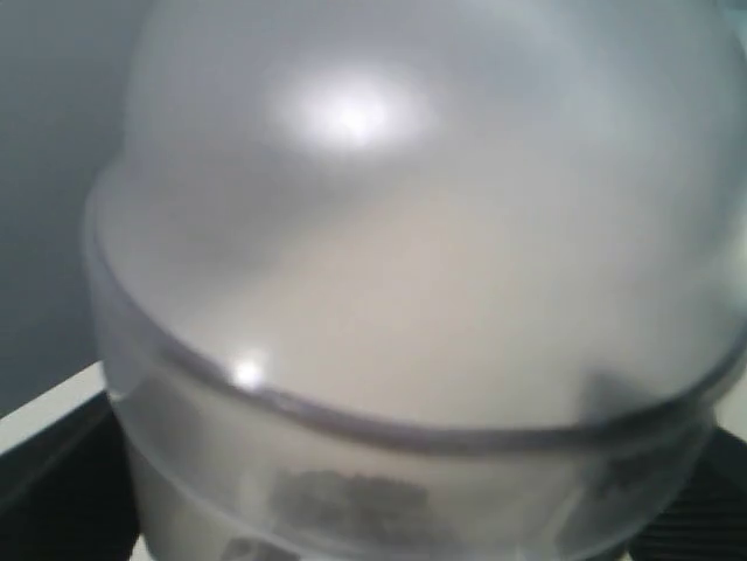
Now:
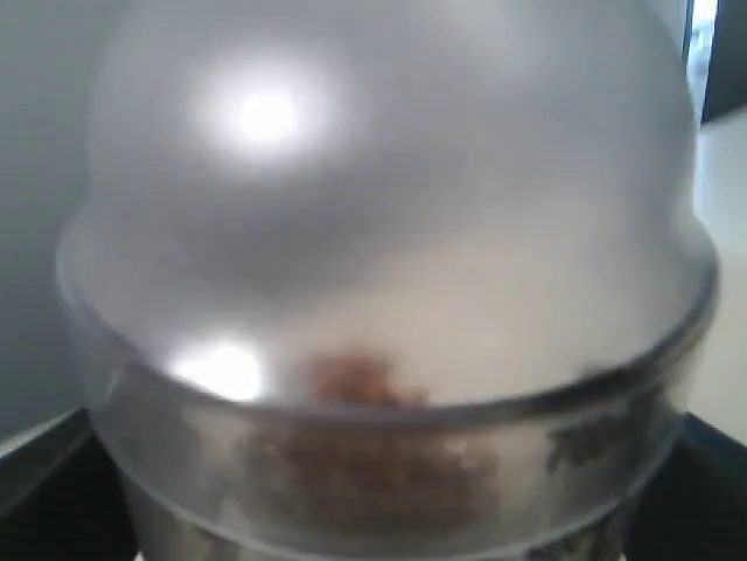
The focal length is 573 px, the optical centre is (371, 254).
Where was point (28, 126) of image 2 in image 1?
out of view
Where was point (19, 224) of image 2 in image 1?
out of view
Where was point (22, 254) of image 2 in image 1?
out of view
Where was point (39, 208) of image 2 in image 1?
out of view
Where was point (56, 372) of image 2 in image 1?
out of view
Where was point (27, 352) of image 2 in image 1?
out of view
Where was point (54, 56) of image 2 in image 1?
out of view
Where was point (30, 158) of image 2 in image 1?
out of view
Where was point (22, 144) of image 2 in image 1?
out of view
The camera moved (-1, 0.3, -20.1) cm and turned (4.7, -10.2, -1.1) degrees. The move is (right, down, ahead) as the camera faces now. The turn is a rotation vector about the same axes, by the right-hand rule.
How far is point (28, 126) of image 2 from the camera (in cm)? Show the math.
Same point in image 1: out of view, so can't triangulate
Depth ≈ 67.9 cm
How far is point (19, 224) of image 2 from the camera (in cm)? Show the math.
Same point in image 1: out of view, so can't triangulate
Depth ≈ 69.7 cm
